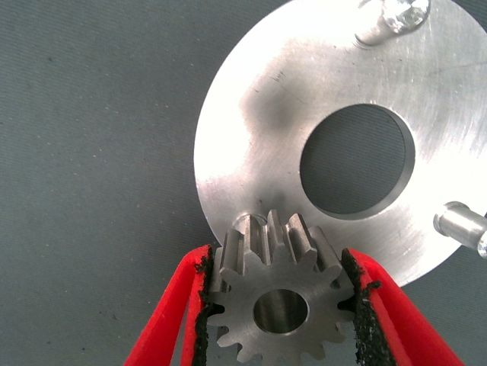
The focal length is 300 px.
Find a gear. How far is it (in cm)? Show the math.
Location: (279, 280)
Opposite edges: (210, 286), (352, 290)
Size in pixels = sqrt((352 - 210)^2 + (290 - 286)^2) = 142 px
Actual size ≈ 3.8 cm
Depth = focal length * actual size / size in pixels = 300 * 3.8 / 142 = 8.0 cm
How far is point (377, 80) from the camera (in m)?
0.11
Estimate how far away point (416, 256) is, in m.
0.14
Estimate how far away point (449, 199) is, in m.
0.13
